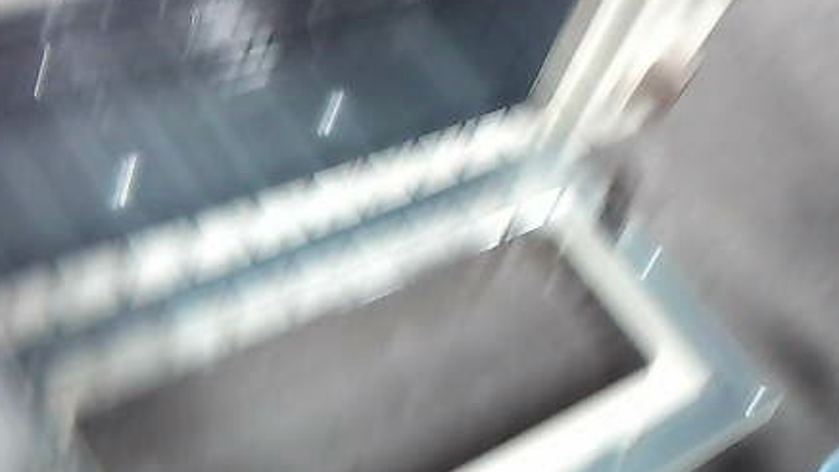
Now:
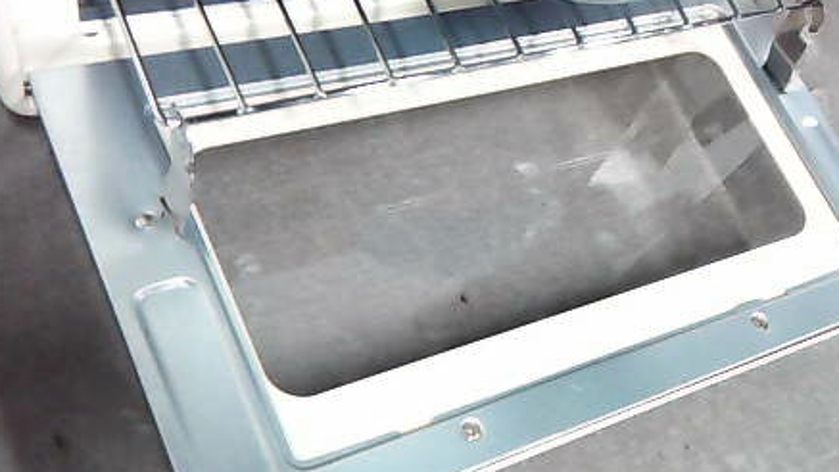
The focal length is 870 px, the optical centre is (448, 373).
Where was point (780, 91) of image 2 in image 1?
[622, 230]
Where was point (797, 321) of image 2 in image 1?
[658, 452]
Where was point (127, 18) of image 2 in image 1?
out of view
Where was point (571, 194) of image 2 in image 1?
[447, 349]
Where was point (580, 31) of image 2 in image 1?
[427, 214]
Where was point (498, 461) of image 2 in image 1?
out of view
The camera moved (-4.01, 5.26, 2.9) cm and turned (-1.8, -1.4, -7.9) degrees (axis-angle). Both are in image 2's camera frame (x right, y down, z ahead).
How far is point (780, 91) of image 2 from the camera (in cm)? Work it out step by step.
In image 1: (622, 230)
Lens distortion: small
Without the rotation = (622, 230) rotated by (1.8, 1.4, 7.9) degrees = (665, 228)
Parallax in y = 228 - 91 = 137 px
Pixels from centre = 228 - 373 = -145 px
Depth = (focal length · move down - pixels from centre · move ahead) / parallax = (870 · 5.26 - (-145) · 2.9) / 137 = (4576.2 - (-420.5)) / 137 = 4996.7 / 137 = 36.5 cm
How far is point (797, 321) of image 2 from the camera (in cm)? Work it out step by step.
In image 1: (658, 452)
Lens distortion: small
Without the rotation = (658, 452) rotated by (1.8, 1.4, 7.9) degrees = (669, 455)
Parallax in y = 455 - 321 = 134 px
Pixels from centre = 455 - 373 = 82 px
Depth = (focal length · move down - pixels from centre · move ahead) / parallax = (870 · 5.26 - 82 · 2.9) / 134 = (4576.2 - 237.8) / 134 = 4338.4 / 134 = 32.4 cm
